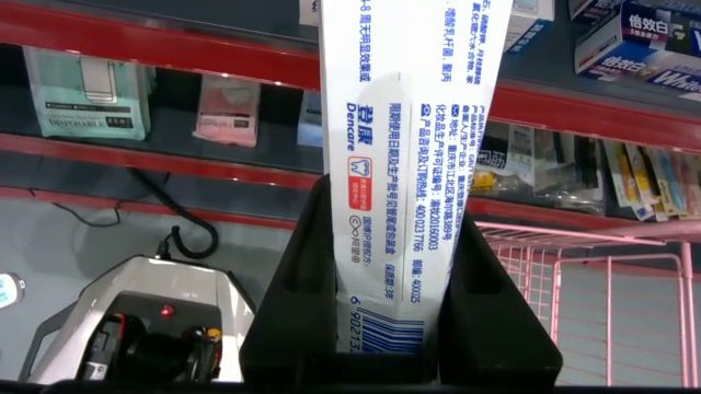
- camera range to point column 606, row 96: 33.3 centimetres.
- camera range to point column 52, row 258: 108.4 centimetres.
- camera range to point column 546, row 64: 33.1 centimetres.
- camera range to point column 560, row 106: 33.4 centimetres.
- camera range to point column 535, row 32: 29.3 centimetres.
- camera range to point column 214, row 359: 88.4 centimetres.
